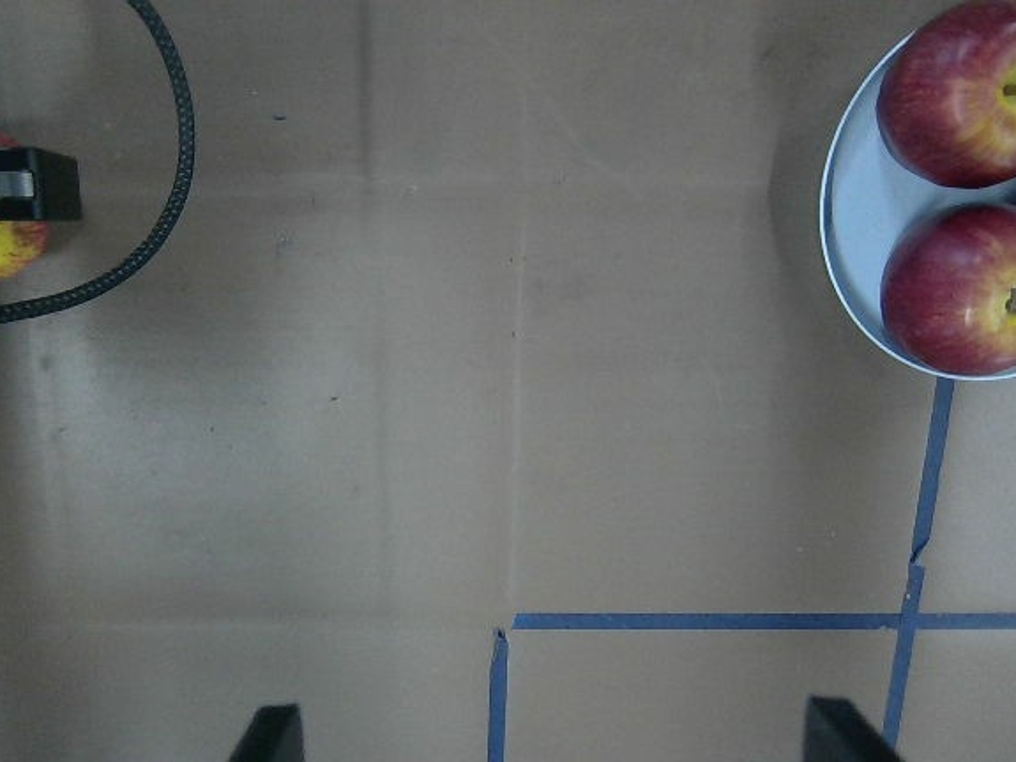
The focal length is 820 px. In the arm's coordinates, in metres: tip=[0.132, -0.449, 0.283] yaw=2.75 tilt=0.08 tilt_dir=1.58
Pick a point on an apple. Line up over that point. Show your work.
Apple: at (965, 89)
Where the gripper would land: (497, 441)
Gap right in the picture ≈ 0.196 m
Gap up in the picture ≈ 0.159 m
Picture right, in the arm's axes = (cos(yaw), sin(yaw)) = (cos(2.75), sin(2.75)) = (-0.924, 0.382)
Picture up, in the arm's axes = (-sin(yaw), cos(yaw)) = (-0.382, -0.924)
Move = gap right × picture right + gap up × picture up = 0.196 × (-0.924, 0.382) + 0.159 × (-0.382, -0.924) = (-0.242, -0.072) m
Target = tip + move = (0.132, -0.449) + (-0.242, -0.072) = (-0.110, -0.521) m
Distance to move = √((-0.242)² + (-0.072)²) = 0.252 m
Lined up already (within 0.02 m)? 0.252 ≥ 0.02, so no
